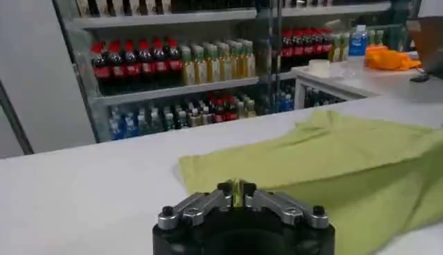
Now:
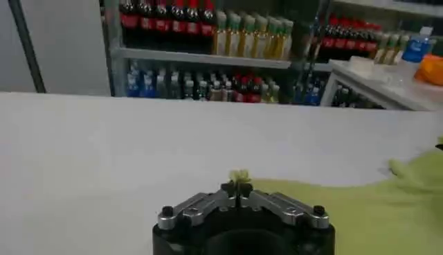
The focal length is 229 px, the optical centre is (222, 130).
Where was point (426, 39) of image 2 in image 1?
[364, 34]
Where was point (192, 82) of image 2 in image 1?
[171, 115]
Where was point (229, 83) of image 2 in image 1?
[206, 108]
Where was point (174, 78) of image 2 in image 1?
[153, 114]
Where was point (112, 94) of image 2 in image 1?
[97, 141]
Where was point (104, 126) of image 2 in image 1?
[88, 171]
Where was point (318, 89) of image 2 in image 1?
[290, 95]
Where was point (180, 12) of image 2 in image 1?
[147, 54]
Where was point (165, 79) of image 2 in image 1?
[145, 117]
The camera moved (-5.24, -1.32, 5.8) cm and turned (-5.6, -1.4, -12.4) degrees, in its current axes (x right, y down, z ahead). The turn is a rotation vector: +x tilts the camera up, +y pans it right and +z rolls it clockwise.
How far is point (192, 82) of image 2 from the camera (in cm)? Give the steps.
Match in image 1: (171, 115)
Lens distortion: small
Corrected for the turn = (171, 115) rotated by (5.6, 1.4, 12.4) degrees = (183, 82)
Parallax in x = 183 - 192 = -9 px, too small to triangulate
Depth by eye ~ 121.2 cm
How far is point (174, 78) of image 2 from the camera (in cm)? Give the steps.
Match in image 1: (153, 114)
Lens distortion: small
Corrected for the turn = (153, 114) rotated by (5.6, 1.4, 12.4) degrees = (166, 78)
Parallax in x = 166 - 174 = -8 px, too small to triangulate
Depth by eye ~ 118.6 cm
